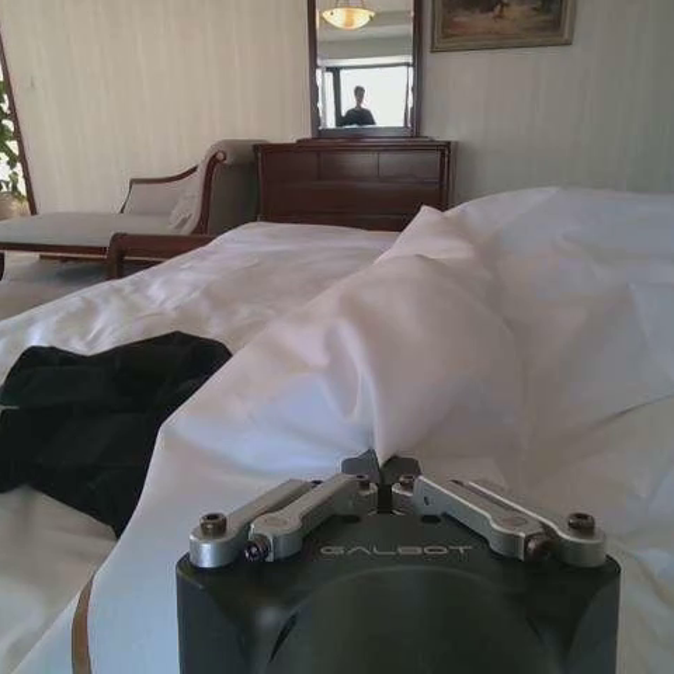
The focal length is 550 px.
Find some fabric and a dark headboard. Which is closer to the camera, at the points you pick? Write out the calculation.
Fabric: at (52, 228), depth ~ 352.2 cm
Dark headboard: at (367, 183), depth ~ 312.4 cm
Compare the depths: 312.4 < 352.2
Closer to the camera: dark headboard
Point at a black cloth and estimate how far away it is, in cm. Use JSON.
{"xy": [73, 435], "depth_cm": 49.6}
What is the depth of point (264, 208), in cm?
332.5
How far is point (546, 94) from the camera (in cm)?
316.7
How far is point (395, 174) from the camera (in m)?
3.07
